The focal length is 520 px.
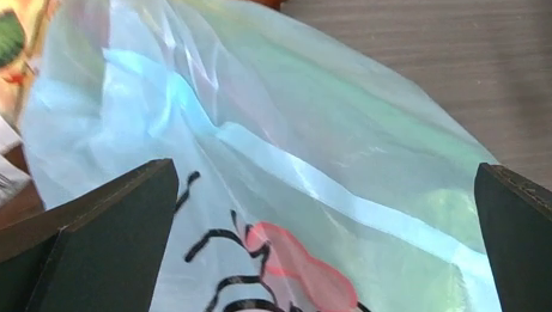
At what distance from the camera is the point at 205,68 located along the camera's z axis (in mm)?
243

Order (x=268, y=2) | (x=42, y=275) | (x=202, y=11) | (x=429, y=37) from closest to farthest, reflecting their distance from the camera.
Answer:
(x=42, y=275)
(x=202, y=11)
(x=268, y=2)
(x=429, y=37)

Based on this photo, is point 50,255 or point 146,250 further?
point 146,250

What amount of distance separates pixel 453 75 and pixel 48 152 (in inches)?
12.16

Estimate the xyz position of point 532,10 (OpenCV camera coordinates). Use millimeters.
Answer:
(231, -131, 434)

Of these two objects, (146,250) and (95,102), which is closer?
(146,250)

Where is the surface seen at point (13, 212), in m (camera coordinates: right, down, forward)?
(-0.148, 0.031, 0.315)

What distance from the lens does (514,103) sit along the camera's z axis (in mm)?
416

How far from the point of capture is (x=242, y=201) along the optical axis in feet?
0.843

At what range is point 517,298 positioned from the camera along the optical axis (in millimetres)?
115

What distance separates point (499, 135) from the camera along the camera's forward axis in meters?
0.409

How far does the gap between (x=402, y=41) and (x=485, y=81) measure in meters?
0.079

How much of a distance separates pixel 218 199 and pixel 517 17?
33.5 centimetres

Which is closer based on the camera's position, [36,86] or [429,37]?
[36,86]

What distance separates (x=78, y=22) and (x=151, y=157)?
0.074 meters

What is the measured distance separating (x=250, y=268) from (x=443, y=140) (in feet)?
0.456

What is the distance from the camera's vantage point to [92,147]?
0.236m

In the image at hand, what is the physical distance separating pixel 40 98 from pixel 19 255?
18.5 centimetres

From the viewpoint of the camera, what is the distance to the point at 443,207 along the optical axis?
0.274m

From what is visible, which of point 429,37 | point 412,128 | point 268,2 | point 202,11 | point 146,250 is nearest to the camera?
point 146,250

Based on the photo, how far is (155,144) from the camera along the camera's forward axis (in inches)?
9.61

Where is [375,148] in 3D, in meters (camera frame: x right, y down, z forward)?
(0.053, -0.004, 0.271)

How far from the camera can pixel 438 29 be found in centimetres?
41.9
